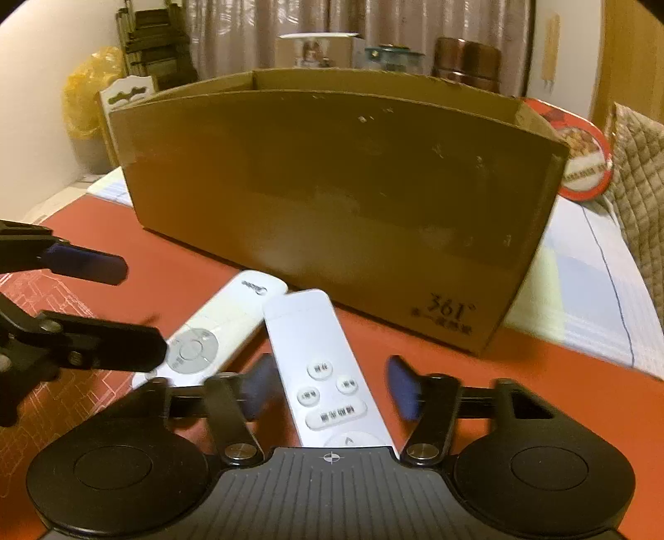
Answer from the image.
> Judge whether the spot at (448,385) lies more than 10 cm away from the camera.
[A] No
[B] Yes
[A] No
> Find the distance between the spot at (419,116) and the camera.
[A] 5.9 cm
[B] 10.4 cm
[B] 10.4 cm
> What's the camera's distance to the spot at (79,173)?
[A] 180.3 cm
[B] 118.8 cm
[B] 118.8 cm
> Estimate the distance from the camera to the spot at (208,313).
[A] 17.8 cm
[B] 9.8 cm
[A] 17.8 cm
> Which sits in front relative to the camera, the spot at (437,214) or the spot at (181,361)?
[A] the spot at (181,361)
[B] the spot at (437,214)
[B] the spot at (437,214)
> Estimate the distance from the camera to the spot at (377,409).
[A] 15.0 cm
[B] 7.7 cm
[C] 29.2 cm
[A] 15.0 cm
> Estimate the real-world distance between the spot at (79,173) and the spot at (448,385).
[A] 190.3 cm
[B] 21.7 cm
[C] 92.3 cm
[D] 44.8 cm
[A] 190.3 cm
